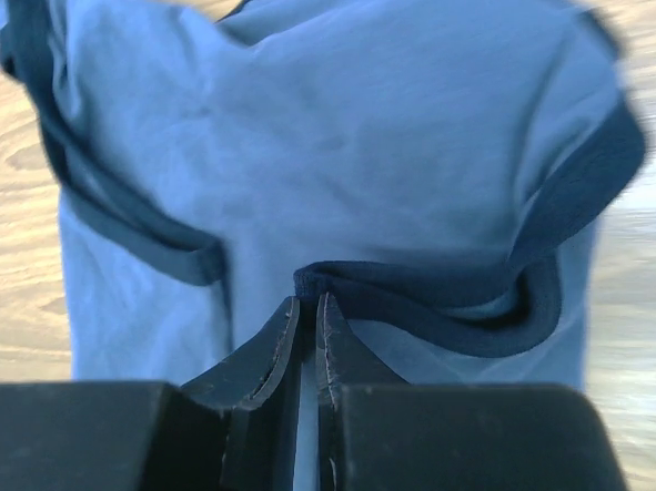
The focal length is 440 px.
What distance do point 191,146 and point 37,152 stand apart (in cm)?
11.6

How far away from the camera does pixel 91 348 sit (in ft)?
0.833

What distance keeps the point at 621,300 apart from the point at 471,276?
0.053 metres

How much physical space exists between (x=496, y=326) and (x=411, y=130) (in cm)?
8.4

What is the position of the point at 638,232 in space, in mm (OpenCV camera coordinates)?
(110, -5, 153)

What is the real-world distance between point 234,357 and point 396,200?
110mm

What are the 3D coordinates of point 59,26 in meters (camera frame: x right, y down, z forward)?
(-0.135, -0.111, 0.219)

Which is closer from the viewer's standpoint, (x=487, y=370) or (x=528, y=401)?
(x=528, y=401)

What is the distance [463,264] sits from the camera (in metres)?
0.174

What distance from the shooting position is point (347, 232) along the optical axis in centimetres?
19.2

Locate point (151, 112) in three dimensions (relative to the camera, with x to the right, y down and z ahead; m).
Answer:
(-0.089, -0.067, 0.220)

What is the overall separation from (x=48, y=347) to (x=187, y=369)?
0.379 feet

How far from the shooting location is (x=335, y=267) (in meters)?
0.185

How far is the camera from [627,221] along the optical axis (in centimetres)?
15.4

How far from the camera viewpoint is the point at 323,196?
7.65 inches

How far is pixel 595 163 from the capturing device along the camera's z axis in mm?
149

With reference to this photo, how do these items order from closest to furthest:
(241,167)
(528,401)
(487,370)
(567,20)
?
1. (528,401)
2. (567,20)
3. (487,370)
4. (241,167)

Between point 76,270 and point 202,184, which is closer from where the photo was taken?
point 202,184

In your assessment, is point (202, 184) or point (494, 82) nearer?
point (494, 82)

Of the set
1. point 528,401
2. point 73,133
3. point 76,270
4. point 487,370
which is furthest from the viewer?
point 76,270

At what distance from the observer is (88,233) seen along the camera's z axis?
9.59 inches

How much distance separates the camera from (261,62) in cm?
19.0

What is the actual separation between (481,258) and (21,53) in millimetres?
242
